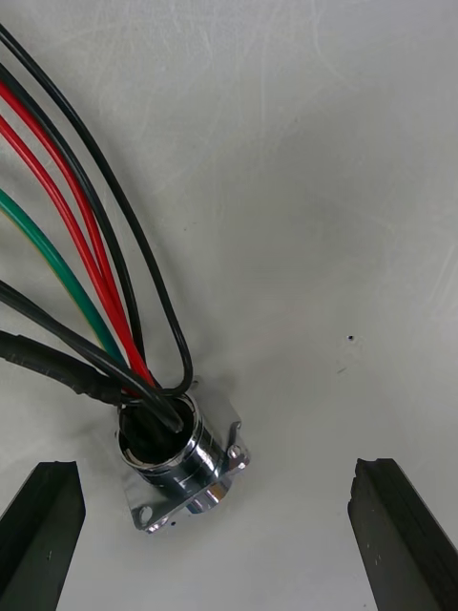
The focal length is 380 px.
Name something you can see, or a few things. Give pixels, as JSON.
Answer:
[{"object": "red-black-green wire harness", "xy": [113, 306]}]

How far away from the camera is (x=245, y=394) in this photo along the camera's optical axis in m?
0.124

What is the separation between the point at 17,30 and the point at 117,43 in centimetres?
2.1

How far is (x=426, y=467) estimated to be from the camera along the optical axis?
16.1 centimetres

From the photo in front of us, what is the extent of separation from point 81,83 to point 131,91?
0.44 inches

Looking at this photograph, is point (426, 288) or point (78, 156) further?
point (426, 288)

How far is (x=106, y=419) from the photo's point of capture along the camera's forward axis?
0.113 m

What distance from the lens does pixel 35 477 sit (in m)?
0.101

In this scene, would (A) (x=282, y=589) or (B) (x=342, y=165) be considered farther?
(A) (x=282, y=589)

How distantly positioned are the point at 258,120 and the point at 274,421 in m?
0.095

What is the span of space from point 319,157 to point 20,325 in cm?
9.3

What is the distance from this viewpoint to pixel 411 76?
105mm

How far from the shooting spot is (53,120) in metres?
0.086

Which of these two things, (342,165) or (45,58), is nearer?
(45,58)

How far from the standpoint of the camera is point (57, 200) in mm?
84

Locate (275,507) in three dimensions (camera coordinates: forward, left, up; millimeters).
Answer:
(144, -19, -79)

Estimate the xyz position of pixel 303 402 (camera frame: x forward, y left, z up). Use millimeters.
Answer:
(131, -27, -35)

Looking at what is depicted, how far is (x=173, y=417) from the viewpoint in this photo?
99 mm
